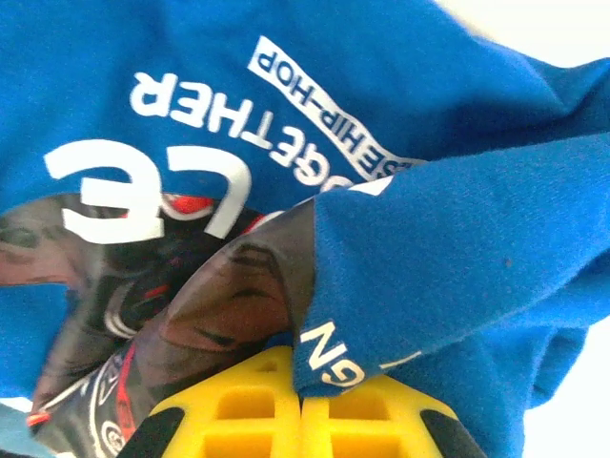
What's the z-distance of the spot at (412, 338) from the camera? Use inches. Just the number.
2.6
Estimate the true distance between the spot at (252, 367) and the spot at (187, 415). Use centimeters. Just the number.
2.0
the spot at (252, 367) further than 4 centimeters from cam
Yes.
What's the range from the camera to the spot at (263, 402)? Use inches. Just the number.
2.8
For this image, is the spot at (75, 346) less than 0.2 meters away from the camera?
Yes.
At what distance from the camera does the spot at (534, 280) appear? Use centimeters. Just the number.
6.1
